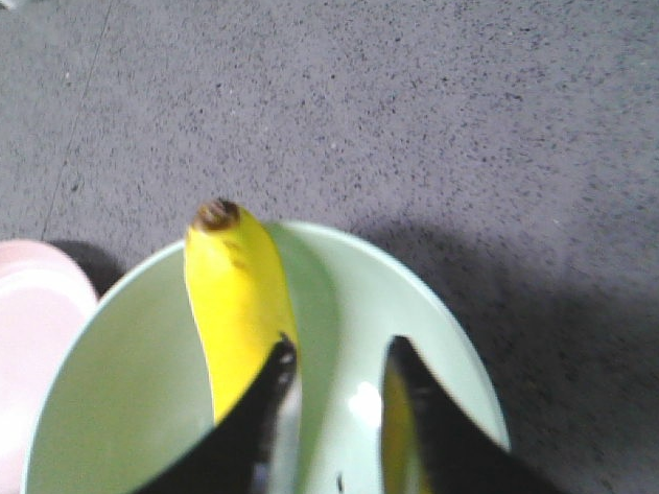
> How far is the spot at pixel <165, 56> from me, looking through this camera, in cm? A rough figure will do. Answer in JSON.
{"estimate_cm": 41}
> Find the difference in distance from the camera, the spot at pixel <286, 197> versus the spot at pixel <460, 280>. (Unit: cm) A rough figure will do. Answer in JSON.
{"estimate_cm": 5}
> What's the depth to the spot at pixel <449, 302>, in cm? A rough figure will do. Answer in JSON.
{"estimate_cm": 28}
> The spot at pixel <409, 277>: less than 10 centimetres from camera? Answer in JSON.
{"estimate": false}
> Guess how far the spot at pixel <296, 67> is from the lens. (Unit: cm) A rough figure will do. Answer in JSON.
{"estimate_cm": 36}
> Need depth of the spot at pixel <570, 379> from the camera. (Unit: cm) A rough figure will do. Answer in JSON.
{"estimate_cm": 25}
> If you measured straight from the spot at pixel <409, 277> to the spot at pixel <296, 67> with a ruler, what would you get, in cm? A rough figure will do. Answer in JSON.
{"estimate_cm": 23}
